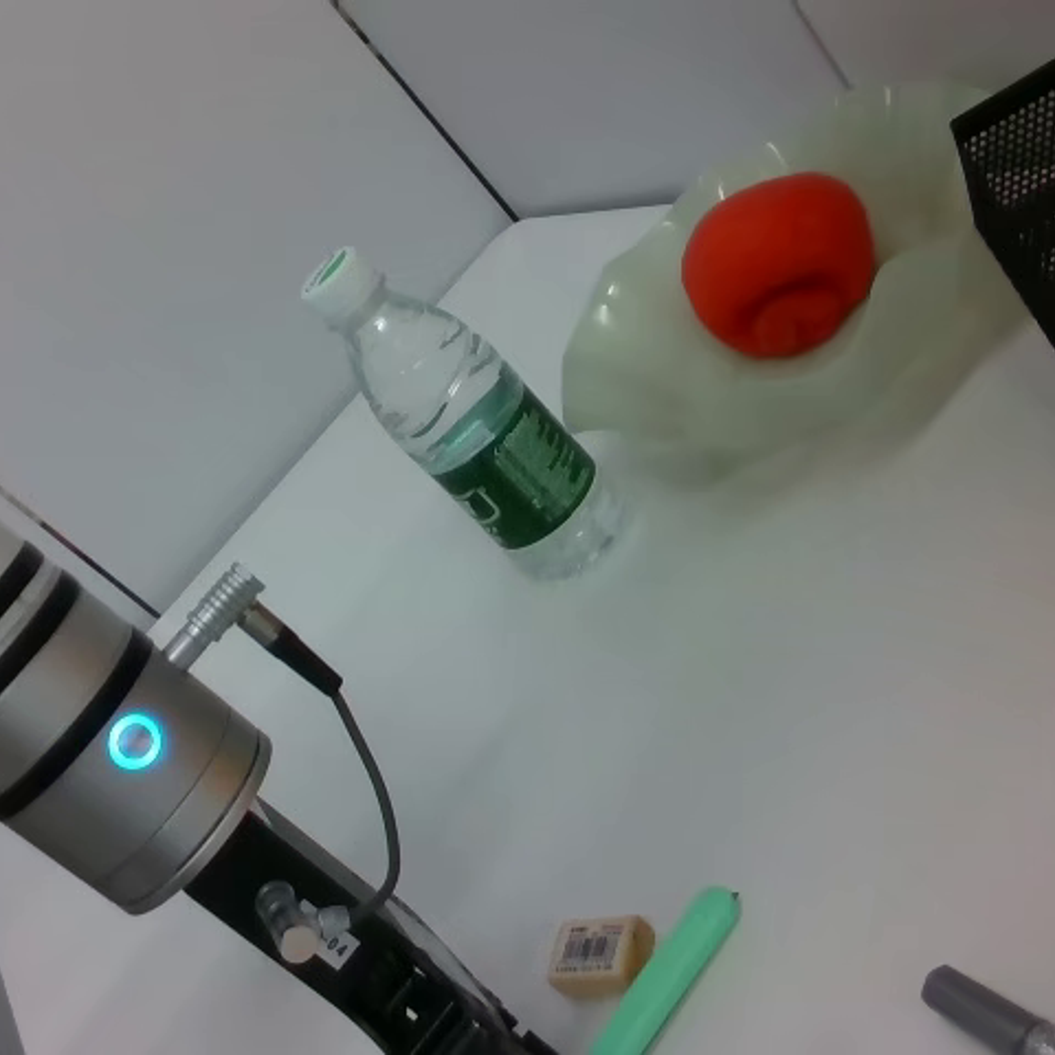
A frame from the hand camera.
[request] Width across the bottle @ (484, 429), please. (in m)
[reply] 0.059 m
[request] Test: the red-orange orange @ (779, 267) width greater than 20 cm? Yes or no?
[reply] no
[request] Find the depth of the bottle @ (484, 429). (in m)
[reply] 0.576 m
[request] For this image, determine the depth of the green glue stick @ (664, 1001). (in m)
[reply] 0.406 m
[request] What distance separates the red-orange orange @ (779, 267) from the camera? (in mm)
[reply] 591 mm
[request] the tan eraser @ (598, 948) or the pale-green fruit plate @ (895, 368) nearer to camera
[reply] the tan eraser
